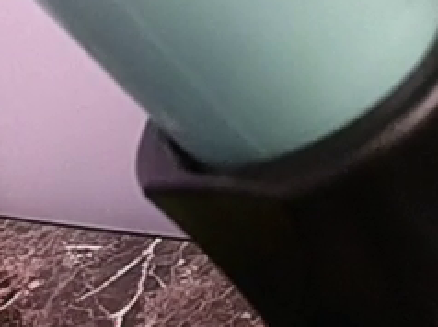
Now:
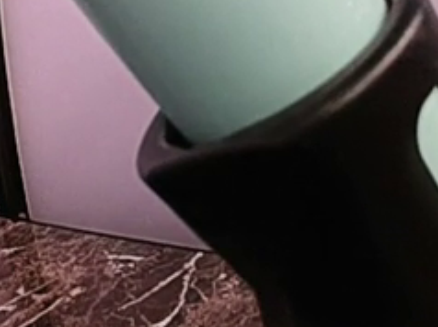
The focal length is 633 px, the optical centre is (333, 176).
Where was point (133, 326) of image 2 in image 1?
[91, 316]
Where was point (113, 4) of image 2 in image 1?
moved
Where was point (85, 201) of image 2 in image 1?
[44, 191]
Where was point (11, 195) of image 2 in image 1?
out of view
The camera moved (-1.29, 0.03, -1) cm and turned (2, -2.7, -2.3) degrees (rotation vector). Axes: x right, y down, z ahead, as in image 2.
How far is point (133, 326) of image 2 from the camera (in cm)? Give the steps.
Same point in image 1: (91, 316)
Lens distortion: too large to triangulate
Depth: about 48.7 cm
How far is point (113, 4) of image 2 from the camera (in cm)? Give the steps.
Same point in image 1: it moved, so can't triangulate
Depth: about 6.3 cm
